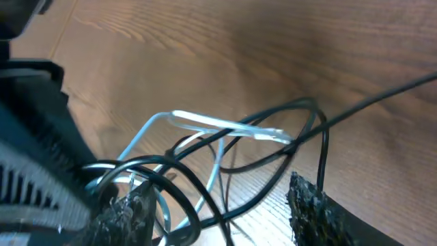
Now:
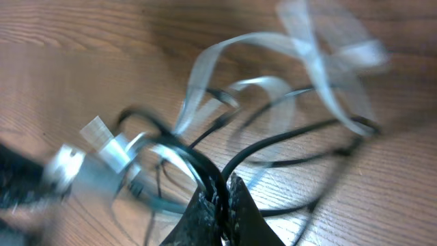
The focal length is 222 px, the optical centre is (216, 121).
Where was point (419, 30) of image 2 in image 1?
out of view
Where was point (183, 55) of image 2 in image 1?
[253, 72]
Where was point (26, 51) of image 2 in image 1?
[114, 40]
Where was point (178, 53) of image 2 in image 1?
[249, 70]
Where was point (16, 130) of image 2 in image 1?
[89, 103]
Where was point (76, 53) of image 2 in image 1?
[156, 50]
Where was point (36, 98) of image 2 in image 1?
[112, 80]
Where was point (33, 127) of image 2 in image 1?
[103, 104]
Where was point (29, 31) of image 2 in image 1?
[121, 23]
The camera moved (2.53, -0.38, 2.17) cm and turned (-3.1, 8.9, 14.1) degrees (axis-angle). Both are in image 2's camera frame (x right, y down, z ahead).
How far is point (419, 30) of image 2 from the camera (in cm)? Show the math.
In image 1: out of view, so can't triangulate
Depth by eye: about 16.8 cm
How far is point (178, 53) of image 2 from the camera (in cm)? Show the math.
In image 1: (249, 70)
Lens distortion: small
With the camera's turn undone = (249, 70) rotated by (3.1, -8.9, -14.1) degrees = (200, 55)
Disparity in x = 200 - 178 = 22 px
Pixels from centre = 200 - 216 = -16 px
Depth = (focal length * move right - pixels from centre * move ahead) / disparity = (222 * 2.53 - (-16) * 2.17) / 22 = (561.66 - (-34.72)) / 22 = 596.38 / 22 = 27.1 cm
